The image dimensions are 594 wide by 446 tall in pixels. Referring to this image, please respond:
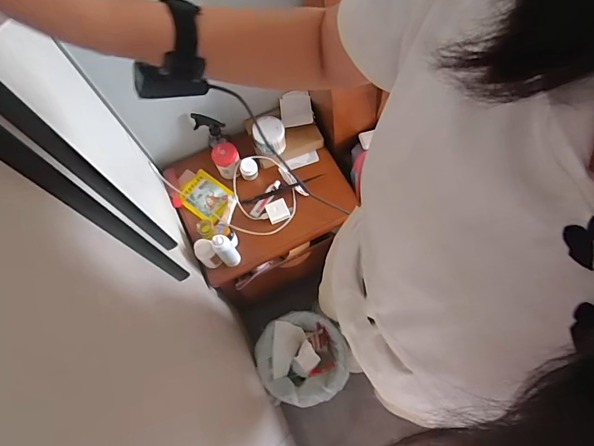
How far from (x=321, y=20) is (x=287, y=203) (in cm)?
68.2

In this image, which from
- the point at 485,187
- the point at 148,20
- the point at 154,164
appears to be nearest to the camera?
the point at 485,187

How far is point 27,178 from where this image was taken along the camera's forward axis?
402 mm

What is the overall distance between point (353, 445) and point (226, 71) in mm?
1355

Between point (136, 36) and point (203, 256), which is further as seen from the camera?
point (203, 256)

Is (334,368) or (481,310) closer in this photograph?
(481,310)

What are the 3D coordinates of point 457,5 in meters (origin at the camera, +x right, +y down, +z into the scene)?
(0.095, -0.129, 0.223)

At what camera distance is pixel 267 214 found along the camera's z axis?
3.505ft

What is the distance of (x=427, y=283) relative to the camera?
25.3 cm

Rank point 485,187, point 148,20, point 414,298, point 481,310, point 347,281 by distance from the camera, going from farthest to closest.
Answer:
point 347,281 → point 148,20 → point 414,298 → point 481,310 → point 485,187

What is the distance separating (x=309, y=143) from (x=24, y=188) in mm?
800

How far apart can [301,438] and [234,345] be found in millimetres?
621

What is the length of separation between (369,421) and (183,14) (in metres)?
1.464

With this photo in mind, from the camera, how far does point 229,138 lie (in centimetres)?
115.7

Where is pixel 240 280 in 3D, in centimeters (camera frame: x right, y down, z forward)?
(-15.2, 15.6, 107.9)

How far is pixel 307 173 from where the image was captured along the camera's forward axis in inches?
44.21

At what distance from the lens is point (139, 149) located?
3.426ft

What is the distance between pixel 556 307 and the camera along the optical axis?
0.581ft

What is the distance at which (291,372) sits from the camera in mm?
1220

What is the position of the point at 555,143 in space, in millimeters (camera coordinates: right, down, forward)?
(116, -36, 164)

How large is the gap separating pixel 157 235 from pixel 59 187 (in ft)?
0.970

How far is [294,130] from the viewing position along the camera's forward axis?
1090 millimetres

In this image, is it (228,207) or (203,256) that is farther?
(228,207)
